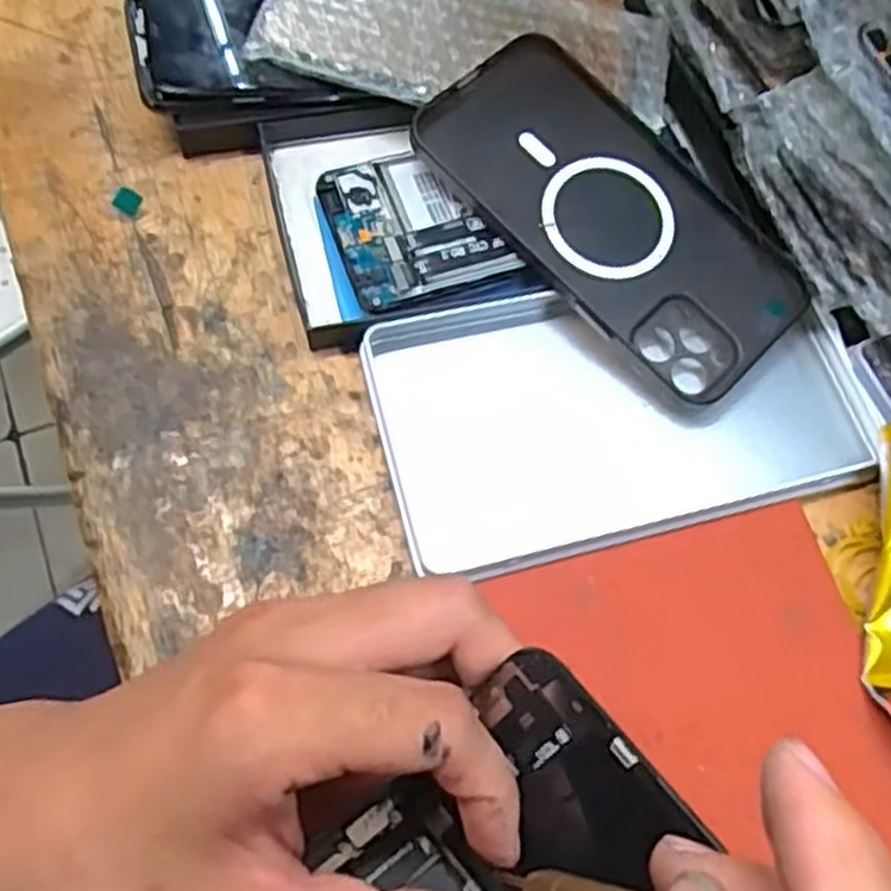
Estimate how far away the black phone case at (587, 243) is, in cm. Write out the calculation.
Edges: (459, 79), (760, 359)
Real size ~ 16.6 cm
Apparent size = sqrt((760 - 459)**2 + (359 - 79)**2) = 411 px
Focal length ~ 890 px
Distance from the camera = focal length * real size / apparent size = 890 * 16.6 / 411 = 35.9 cm
